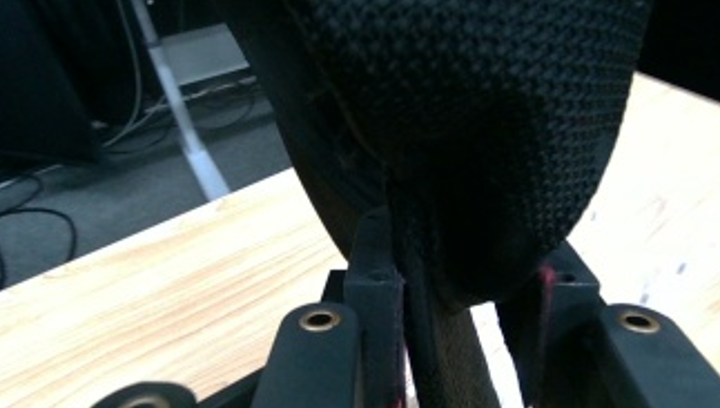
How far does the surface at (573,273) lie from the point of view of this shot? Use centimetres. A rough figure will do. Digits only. 8
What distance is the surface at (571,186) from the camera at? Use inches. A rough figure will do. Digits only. 3
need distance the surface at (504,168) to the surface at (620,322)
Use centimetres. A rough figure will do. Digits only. 3
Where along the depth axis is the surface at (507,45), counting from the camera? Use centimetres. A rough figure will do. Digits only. 6
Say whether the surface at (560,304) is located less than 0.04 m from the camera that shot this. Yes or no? No.
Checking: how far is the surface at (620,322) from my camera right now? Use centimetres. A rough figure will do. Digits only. 7
